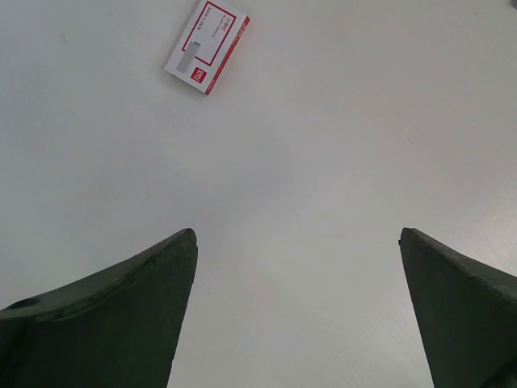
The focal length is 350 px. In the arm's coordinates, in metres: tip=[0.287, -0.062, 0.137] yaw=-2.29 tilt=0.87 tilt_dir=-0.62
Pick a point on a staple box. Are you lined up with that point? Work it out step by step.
Staple box: pixel (207, 46)
Going straight down, the gripper lands at: (319, 216)
Offset right in the picture ~ -0.086 m
Offset up in the picture ~ 0.133 m
Picture right, in the arm's axes = (cos(yaw), sin(yaw)) = (cos(-2.29), sin(-2.29)) = (-0.659, -0.752)
Picture up, in the arm's axes = (-sin(yaw), cos(yaw)) = (0.752, -0.659)
Move = offset right * picture right + offset up * picture up = -0.086 * (-0.659, -0.752) + 0.133 * (0.752, -0.659) = (0.157, -0.023) m
Target = tip + move = (0.287, -0.062) + (0.157, -0.023) = (0.444, -0.085) m
Length of the move = sqrt(0.157**2 + (-0.023)**2) = 0.159 m
Lined up (within 0.02 m)? 0.159 >= 0.02, so no
